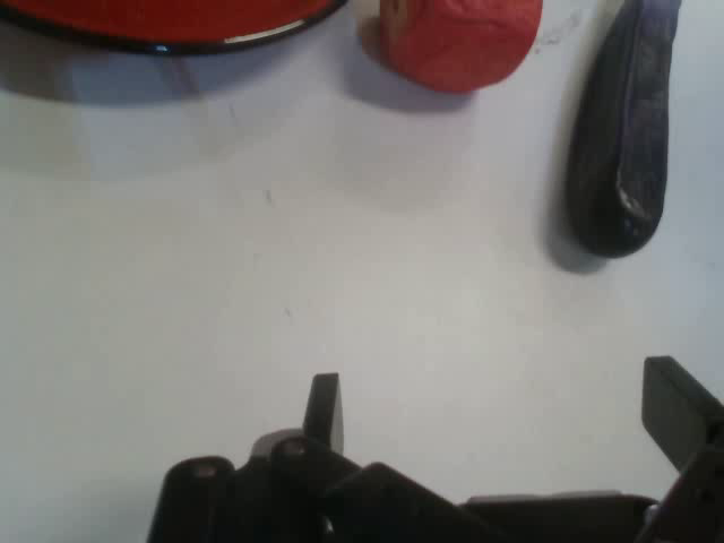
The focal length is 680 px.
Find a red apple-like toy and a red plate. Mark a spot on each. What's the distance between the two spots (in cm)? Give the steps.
Red apple-like toy: pixel (459, 40), depth ≈ 29.1 cm
Red plate: pixel (171, 22), depth ≈ 25.7 cm
Difference in the image plane ≈ 11.2 cm
Depth difference = 29.1 - 25.7 = 3.4 cm
Straight-line distance = √(difference in the image plane² + depth difference²) = √(11.2² + 3.4²) = 11.7 cm
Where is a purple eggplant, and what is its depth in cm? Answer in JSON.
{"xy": [620, 146], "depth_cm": 32.2}
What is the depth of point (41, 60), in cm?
26.8
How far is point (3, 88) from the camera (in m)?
0.259
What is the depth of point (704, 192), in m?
0.389
